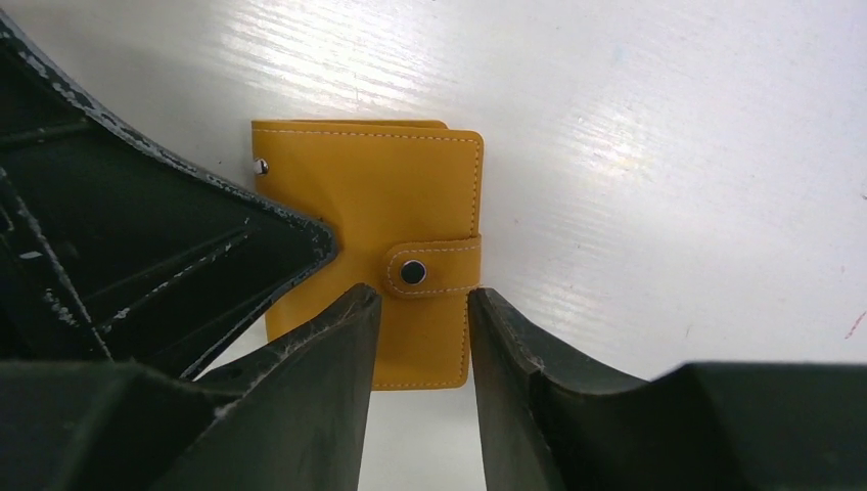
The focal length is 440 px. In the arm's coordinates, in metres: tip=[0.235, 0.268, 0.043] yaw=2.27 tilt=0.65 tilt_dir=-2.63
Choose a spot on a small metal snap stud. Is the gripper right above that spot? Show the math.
Small metal snap stud: at (413, 271)
Where the gripper would land: (417, 282)
Offset right in the image: about -0.002 m
Offset up in the image: about 0.004 m
Image right, in the arm's axes = (cos(yaw), sin(yaw)) = (cos(2.27), sin(2.27)) = (-0.644, 0.765)
Image up, in the arm's axes = (-sin(yaw), cos(yaw)) = (-0.765, -0.644)
Move = offset right * image right + offset up * image up = -0.002 * (-0.644, 0.765) + 0.004 * (-0.765, -0.644) = (-0.002, -0.004) m
Goal = tip + move = (0.235, 0.268) + (-0.002, -0.004) = (0.233, 0.264) m
Distance to move = sqrt((-0.002)^2 + (-0.004)^2) = 0.004 m
Lined up (within 0.02 m)? 0.004 < 0.02, so yes
